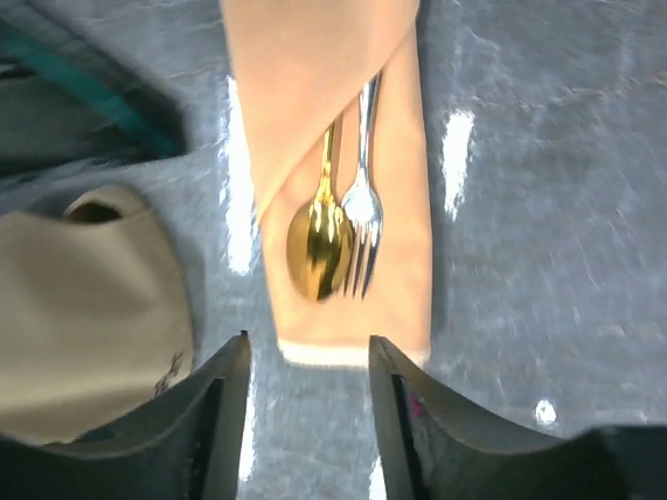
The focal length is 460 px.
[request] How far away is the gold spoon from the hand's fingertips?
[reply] ~0.098 m
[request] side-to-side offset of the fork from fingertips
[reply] Right by 0.025 m
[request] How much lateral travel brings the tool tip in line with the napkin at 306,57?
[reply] Left by 0.001 m
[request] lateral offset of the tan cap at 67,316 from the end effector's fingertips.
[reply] Left by 0.122 m
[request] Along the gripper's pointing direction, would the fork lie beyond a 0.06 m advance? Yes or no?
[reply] Yes
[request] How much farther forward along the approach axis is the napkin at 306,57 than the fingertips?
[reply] ~0.120 m
